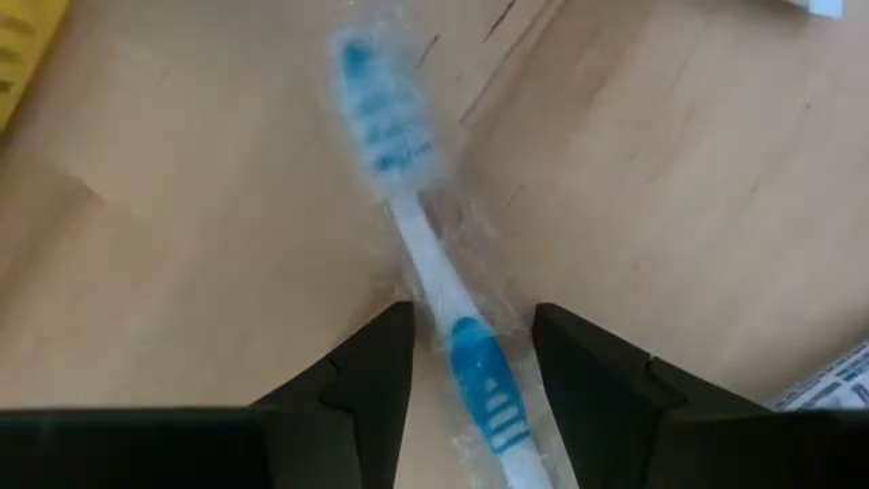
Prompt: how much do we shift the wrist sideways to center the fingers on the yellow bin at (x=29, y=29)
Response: Left: 10.0cm

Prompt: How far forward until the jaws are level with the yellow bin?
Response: 1.0cm

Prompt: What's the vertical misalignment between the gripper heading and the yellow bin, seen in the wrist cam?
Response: Up: 6.8cm

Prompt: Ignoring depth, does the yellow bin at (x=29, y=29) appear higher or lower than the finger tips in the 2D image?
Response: Higher

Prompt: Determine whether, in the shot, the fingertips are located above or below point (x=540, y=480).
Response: Above

